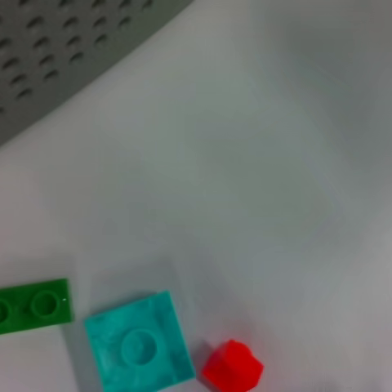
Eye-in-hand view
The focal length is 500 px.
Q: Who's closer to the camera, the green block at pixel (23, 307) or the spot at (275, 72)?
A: green block at pixel (23, 307)
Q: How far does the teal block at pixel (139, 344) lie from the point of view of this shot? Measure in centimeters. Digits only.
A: 17.6
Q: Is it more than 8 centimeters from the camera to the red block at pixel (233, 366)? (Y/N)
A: Y
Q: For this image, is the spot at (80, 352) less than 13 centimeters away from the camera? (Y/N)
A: N
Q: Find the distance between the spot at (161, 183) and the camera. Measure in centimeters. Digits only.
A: 19.5
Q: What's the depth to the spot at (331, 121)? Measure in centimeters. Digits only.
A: 21.0
